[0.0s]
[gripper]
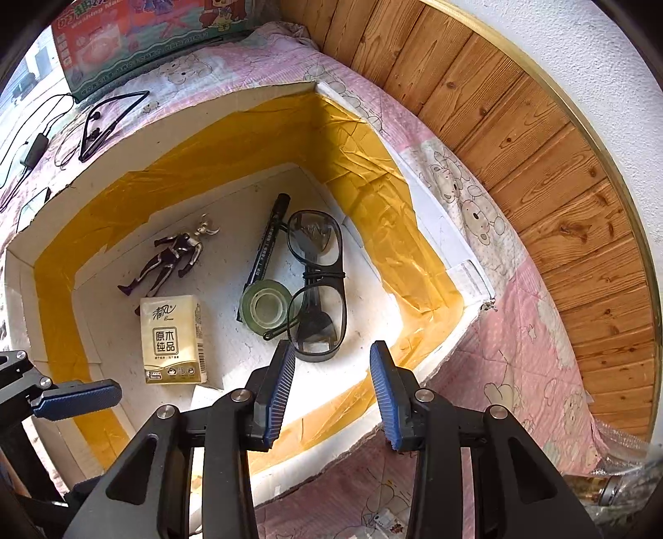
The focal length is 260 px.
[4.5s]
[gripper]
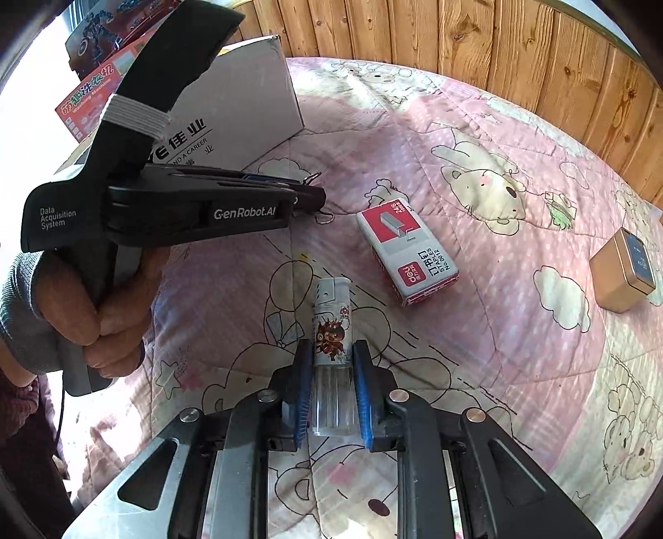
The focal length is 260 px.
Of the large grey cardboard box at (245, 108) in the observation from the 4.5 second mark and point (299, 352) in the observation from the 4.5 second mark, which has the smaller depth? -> Going with point (299, 352) in the observation from the 4.5 second mark.
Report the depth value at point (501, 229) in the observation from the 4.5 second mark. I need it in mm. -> I'd estimate 158 millimetres.
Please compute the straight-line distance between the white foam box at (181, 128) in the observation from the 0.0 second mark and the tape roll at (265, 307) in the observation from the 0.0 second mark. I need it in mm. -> Around 161 millimetres.
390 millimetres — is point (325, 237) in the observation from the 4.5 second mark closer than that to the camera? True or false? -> True
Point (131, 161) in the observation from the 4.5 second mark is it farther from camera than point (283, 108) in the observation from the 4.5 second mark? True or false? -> False
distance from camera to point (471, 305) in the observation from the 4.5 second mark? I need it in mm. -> Maybe 139 millimetres.
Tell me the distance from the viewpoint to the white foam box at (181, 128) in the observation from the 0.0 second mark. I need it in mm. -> Somewhere near 140 millimetres.
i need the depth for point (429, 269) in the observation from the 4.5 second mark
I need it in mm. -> Close to 135 millimetres.
